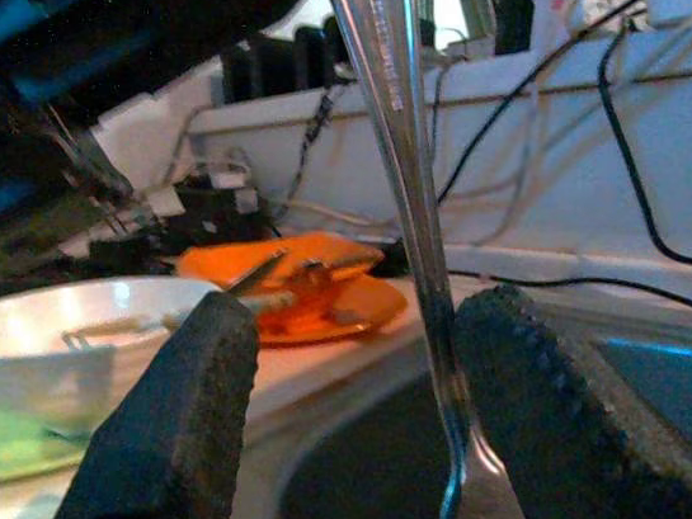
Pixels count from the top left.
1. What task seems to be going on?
Handling a metal utensil at a sink
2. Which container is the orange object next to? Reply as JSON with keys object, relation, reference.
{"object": "orange object", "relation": "next to", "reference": "white bowl"}
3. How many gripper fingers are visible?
Two gripper fingers
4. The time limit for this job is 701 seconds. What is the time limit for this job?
The time limit is 701 seconds.
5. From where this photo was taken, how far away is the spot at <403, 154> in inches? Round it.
4
